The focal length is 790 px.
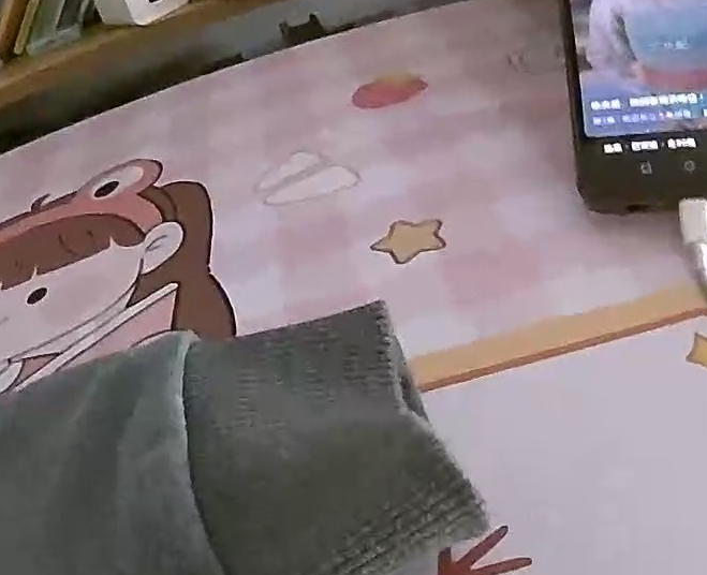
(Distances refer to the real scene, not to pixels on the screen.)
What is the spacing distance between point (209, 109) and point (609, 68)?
0.769 feet

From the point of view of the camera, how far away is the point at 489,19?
433mm

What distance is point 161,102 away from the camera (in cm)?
46.0

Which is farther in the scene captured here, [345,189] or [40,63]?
[40,63]

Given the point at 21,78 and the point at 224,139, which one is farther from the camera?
the point at 21,78

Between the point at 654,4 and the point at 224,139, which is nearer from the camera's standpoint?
the point at 654,4

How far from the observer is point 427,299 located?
0.241m

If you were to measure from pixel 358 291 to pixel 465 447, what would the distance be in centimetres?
7.7

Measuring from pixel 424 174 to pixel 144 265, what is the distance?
0.113 m

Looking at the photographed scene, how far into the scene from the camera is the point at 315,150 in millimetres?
345

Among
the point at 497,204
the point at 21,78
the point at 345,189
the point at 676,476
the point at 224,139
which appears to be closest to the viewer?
the point at 676,476

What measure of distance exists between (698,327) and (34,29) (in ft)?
1.596

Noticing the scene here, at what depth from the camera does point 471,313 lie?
231mm

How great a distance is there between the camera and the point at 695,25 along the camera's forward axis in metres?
0.251

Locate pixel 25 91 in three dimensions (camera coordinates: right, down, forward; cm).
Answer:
(-21.0, -13.6, 48.8)

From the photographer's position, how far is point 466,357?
21.6cm

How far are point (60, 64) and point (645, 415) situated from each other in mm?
433

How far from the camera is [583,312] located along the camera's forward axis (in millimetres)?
219

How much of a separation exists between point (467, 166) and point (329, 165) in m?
0.059

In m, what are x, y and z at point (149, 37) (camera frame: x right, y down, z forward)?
(-0.124, -0.163, 0.482)

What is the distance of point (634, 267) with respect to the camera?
0.753 ft

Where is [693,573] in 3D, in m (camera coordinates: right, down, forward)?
(0.072, 0.055, 0.147)

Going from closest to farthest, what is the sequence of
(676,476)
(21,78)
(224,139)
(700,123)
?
(676,476), (700,123), (224,139), (21,78)
